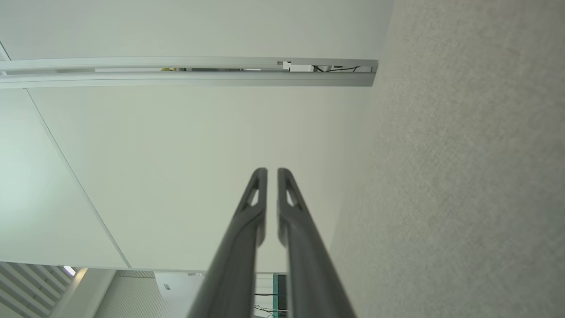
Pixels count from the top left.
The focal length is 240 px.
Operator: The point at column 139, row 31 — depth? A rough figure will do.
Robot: 58 centimeters
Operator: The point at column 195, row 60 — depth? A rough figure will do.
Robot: 62 centimeters
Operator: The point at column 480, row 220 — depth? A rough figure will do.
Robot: 15 centimeters
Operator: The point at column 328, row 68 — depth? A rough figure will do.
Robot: 65 centimeters
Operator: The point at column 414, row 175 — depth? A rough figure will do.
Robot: 23 centimeters
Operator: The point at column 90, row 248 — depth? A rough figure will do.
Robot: 110 centimeters
